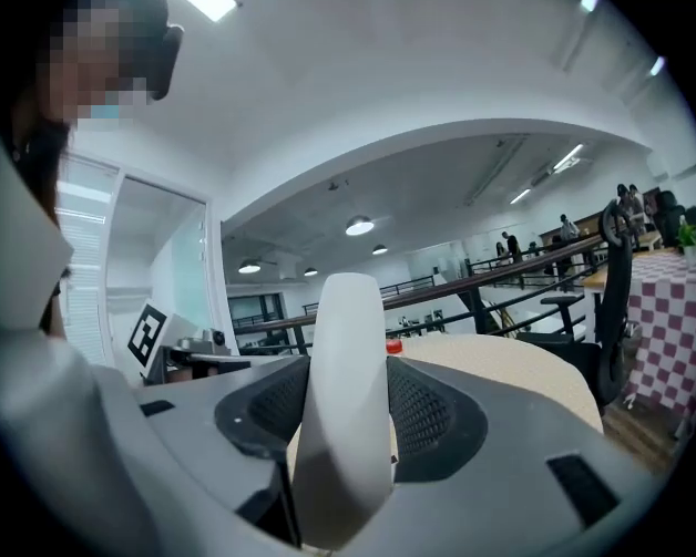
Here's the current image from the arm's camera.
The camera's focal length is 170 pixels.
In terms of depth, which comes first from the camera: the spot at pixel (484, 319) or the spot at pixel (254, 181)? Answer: the spot at pixel (484, 319)
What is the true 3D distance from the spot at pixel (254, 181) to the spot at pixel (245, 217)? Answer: 0.41 m
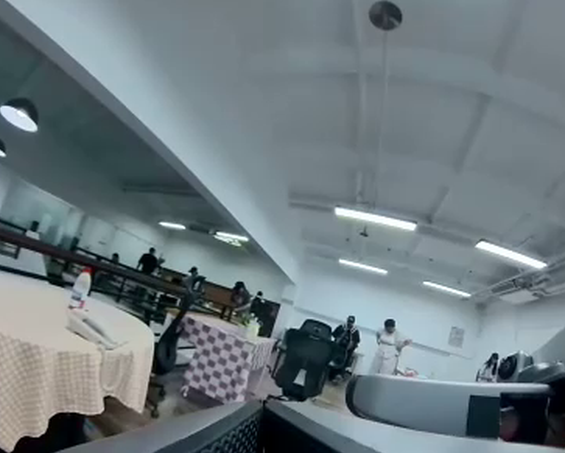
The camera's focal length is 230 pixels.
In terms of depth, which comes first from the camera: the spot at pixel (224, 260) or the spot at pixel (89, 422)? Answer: the spot at pixel (89, 422)
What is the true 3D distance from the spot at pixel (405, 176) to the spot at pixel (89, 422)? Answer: 4.71 m
